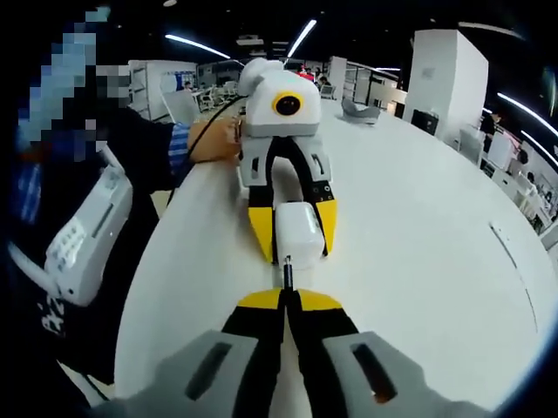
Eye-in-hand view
To pick up the charger adapter, how wide is it across?
A. 1.9 centimeters B. 1.0 centimeters C. 3.5 centimeters D. 0.6 centimeters
C
Please estimate how far the Type-C plug at (288,270) lies from the charger adapter at (296,232).
A. 3.0 centimeters B. 1.8 centimeters
A
What is the longest dimension of the charger adapter?
A. 5.8 centimeters B. 1.2 centimeters C. 2.7 centimeters
A
Depth to the charger adapter, please.
A. 8.5 centimeters B. 14.1 centimeters C. 5.1 centimeters
B
